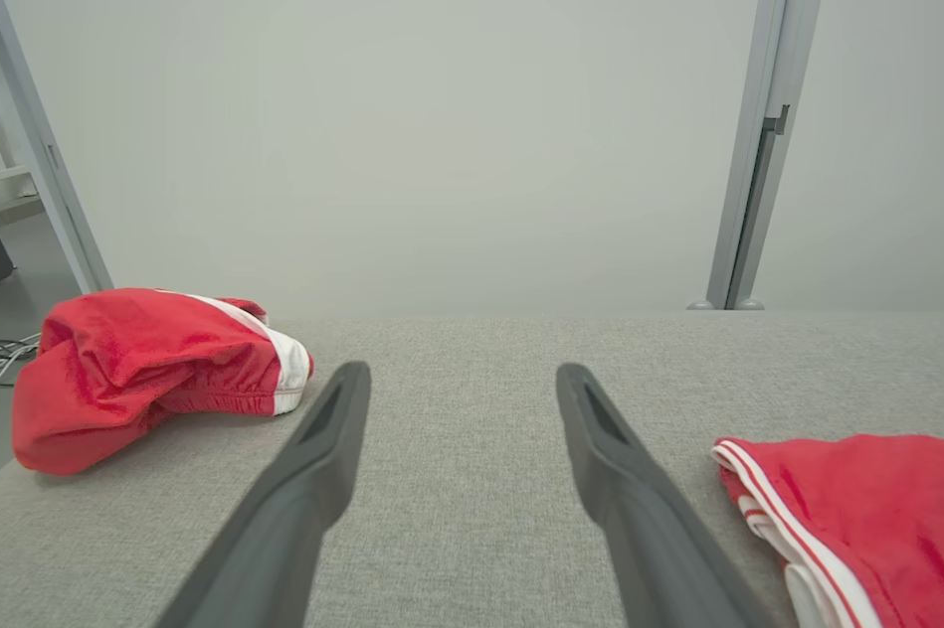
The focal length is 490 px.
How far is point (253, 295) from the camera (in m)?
0.794
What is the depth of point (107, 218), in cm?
75.3
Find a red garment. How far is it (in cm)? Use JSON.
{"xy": [153, 354], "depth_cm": 26.2}
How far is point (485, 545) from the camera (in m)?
0.218
